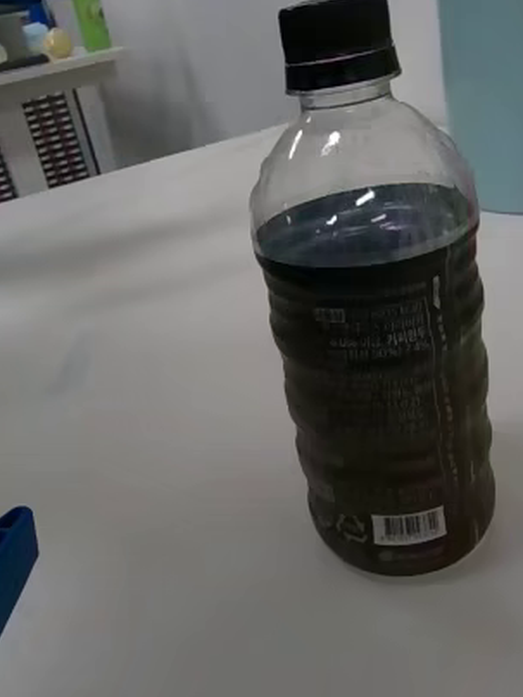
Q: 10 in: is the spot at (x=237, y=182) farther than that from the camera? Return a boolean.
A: True
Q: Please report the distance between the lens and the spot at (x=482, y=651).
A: Looks like 20.5 cm.
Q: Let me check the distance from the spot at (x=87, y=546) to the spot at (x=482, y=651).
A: approx 15.8 cm
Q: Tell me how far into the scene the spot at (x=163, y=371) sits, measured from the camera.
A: It's about 39.9 cm away.
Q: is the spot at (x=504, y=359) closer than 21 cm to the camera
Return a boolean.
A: False
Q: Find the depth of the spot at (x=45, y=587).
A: I'd estimate 26.5 cm.
